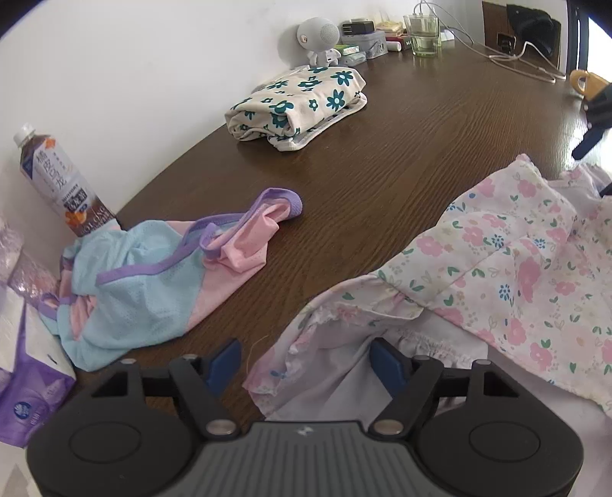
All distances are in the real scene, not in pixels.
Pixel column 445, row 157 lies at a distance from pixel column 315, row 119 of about 15.9 cm.
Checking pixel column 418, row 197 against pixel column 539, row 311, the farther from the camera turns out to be pixel column 418, row 197.
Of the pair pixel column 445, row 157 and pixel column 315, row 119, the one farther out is pixel column 315, row 119.
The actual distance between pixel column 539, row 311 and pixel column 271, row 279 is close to 19.9 cm.
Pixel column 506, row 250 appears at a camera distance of 14.3 cm.
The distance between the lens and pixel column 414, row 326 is 15.0 cm.
